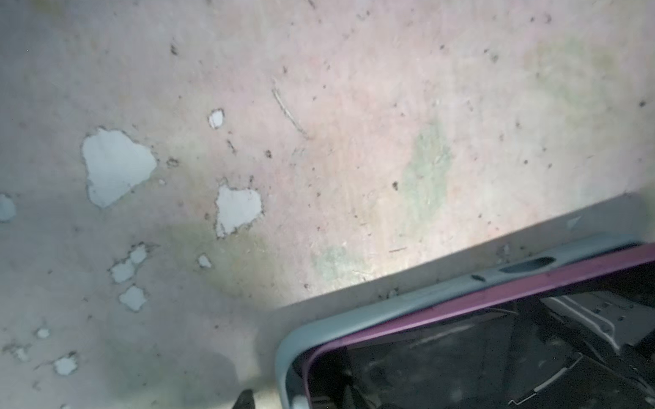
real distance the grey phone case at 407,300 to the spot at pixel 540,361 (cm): 5.6
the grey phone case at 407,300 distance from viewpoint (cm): 9.8
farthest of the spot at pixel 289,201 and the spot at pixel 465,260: spot at pixel 465,260
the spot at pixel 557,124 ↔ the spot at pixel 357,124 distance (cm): 7.3
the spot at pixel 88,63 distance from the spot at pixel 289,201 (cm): 6.3
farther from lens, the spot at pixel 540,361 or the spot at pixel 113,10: spot at pixel 540,361
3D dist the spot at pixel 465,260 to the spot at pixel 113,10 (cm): 13.0
